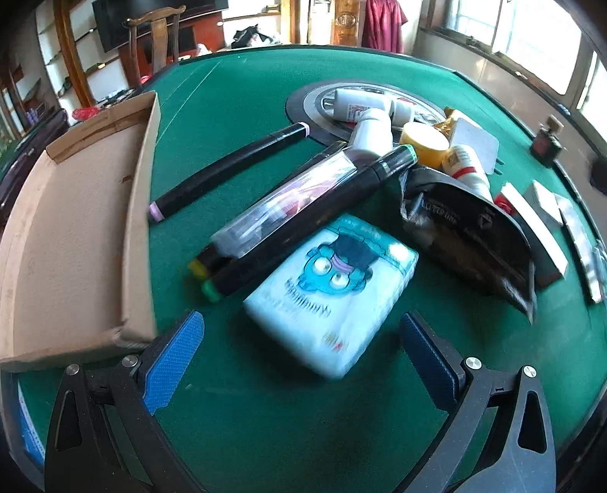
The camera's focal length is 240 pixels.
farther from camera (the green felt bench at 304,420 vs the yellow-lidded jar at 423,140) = the yellow-lidded jar
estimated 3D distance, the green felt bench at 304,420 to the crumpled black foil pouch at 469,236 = 125 millimetres
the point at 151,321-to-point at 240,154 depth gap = 60 millimetres
